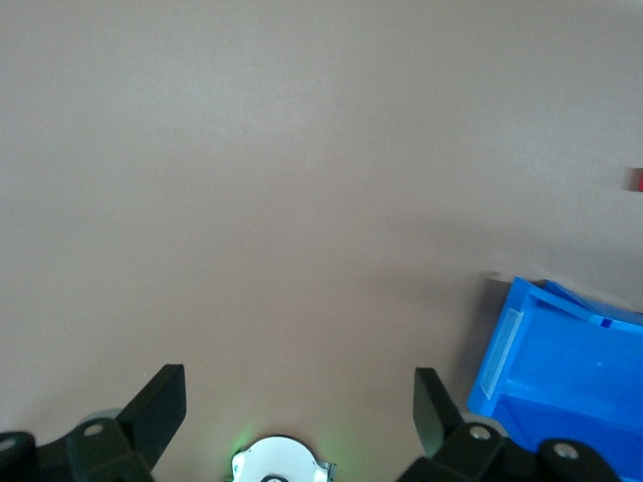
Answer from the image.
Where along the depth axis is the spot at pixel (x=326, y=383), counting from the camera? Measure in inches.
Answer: 27.7
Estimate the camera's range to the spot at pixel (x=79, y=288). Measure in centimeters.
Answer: 69.5
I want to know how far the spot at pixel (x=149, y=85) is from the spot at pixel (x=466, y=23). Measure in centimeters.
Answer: 49.6
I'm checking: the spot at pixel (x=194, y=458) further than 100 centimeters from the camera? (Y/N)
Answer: N.
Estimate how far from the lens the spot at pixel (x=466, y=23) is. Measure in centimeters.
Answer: 56.9
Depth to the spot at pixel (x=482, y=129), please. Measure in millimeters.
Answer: 601
